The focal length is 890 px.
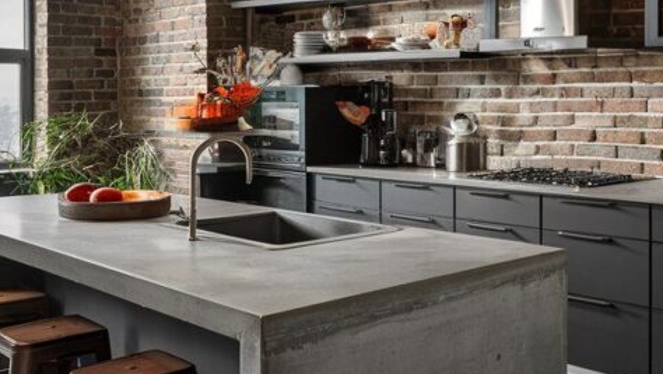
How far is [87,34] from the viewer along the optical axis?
683 centimetres

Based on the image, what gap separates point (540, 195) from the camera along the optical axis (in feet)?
13.1

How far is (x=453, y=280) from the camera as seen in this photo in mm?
2255

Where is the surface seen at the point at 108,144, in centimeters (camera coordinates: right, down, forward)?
(-164, -32, 685)

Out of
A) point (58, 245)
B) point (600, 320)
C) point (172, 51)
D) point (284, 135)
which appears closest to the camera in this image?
point (58, 245)

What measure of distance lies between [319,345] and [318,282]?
0.75 ft

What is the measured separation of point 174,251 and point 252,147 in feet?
10.2

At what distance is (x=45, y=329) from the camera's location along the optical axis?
10.4ft

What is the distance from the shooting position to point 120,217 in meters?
3.31

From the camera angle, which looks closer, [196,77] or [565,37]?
[565,37]

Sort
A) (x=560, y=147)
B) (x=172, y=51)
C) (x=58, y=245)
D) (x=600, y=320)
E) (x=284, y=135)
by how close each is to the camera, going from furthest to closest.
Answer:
(x=172, y=51)
(x=284, y=135)
(x=560, y=147)
(x=600, y=320)
(x=58, y=245)

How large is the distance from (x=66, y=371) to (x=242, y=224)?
2.98ft

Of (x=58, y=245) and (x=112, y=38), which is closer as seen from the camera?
(x=58, y=245)

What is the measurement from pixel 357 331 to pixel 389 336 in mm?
101

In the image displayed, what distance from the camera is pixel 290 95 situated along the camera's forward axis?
5.44m

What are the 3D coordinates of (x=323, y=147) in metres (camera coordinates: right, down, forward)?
(-0.04, -0.24, 5.44)

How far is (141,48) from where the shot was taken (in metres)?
6.77

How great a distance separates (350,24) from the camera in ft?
19.0

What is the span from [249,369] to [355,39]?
3.74m

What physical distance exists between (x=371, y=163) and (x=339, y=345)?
339 centimetres

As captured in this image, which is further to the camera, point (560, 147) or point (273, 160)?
point (273, 160)

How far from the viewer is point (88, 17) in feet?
22.4

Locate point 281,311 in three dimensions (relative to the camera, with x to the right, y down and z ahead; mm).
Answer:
(-101, 261, 1942)
